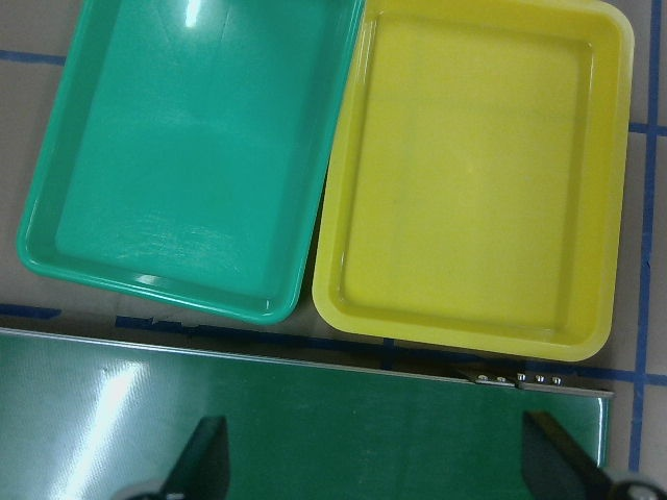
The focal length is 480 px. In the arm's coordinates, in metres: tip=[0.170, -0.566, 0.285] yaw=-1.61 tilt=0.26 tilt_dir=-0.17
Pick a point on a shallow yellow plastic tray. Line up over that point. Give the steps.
Shallow yellow plastic tray: pixel (471, 218)
Where the gripper would land: (344, 365)
Error right in the picture ≈ 0.123 m
Error up in the picture ≈ 0.127 m
Picture right, in the arm's axes = (cos(yaw), sin(yaw)) = (cos(-1.61), sin(-1.61)) = (-0.039, -0.999)
Picture up, in the arm's axes = (-sin(yaw), cos(yaw)) = (0.999, -0.039)
Move = error right × picture right + error up × picture up = 0.123 × (-0.039, -0.999) + 0.127 × (0.999, -0.039) = (0.122, -0.128) m
Goal = tip + move = (0.170, -0.566) + (0.122, -0.128) = (0.292, -0.694) m
Length of the move = √(0.122² + (-0.128)²) = 0.177 m
Already lined up (within 0.02 m)? 0.177 ≥ 0.02, so no
